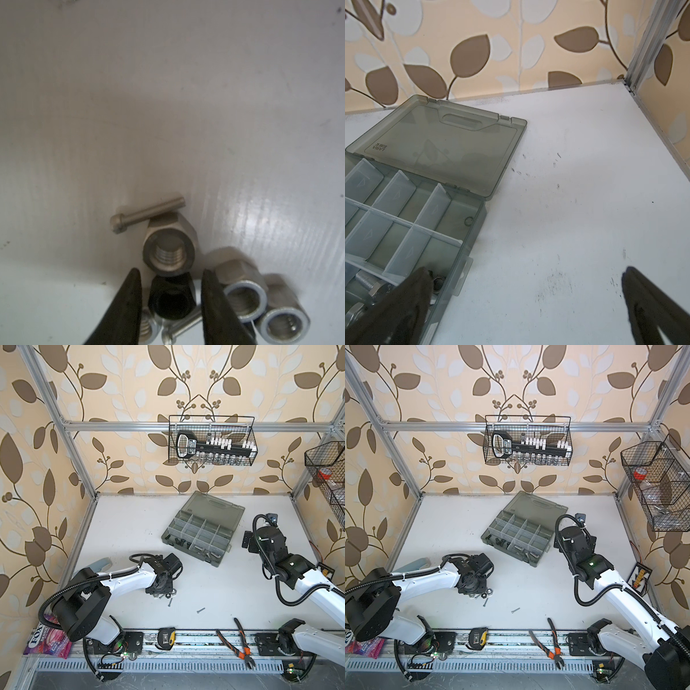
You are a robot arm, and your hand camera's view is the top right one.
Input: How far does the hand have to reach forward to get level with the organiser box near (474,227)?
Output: The forward offset of the organiser box near (474,227) from the gripper's fingertips along the tool axis is 15.2 cm.
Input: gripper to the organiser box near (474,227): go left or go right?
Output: Relative to my fingers, the organiser box near (474,227) is on my left.
